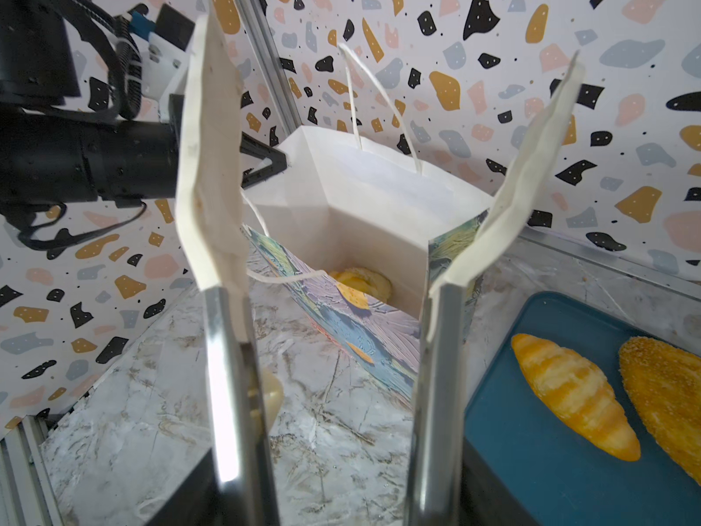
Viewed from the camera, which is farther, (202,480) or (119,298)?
(119,298)

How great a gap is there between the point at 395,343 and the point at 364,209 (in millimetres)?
173

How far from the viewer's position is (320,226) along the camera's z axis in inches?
15.27

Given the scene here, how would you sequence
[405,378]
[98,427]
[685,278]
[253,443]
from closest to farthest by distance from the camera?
[253,443] → [405,378] → [685,278] → [98,427]

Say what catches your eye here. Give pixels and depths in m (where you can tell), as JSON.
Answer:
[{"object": "croissant", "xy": [573, 396], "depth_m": 0.318}, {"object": "speckled loaf", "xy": [700, 428]}]

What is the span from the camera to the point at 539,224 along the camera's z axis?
50.6 centimetres

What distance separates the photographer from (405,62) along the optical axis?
44.9cm

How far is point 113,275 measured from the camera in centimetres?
53.3

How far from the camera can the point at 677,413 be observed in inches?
11.44

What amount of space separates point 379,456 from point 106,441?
42.4 cm

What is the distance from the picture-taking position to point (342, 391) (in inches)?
16.42

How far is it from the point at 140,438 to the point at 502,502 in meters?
0.555

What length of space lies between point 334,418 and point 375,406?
0.058m

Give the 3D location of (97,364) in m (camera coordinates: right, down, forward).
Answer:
(-0.497, 0.187, 0.563)

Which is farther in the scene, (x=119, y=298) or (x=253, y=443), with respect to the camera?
(x=119, y=298)

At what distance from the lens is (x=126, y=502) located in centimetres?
39.6

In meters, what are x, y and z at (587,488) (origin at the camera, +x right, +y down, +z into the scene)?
(0.241, 0.214, 0.309)

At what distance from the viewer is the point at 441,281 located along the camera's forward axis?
70 mm
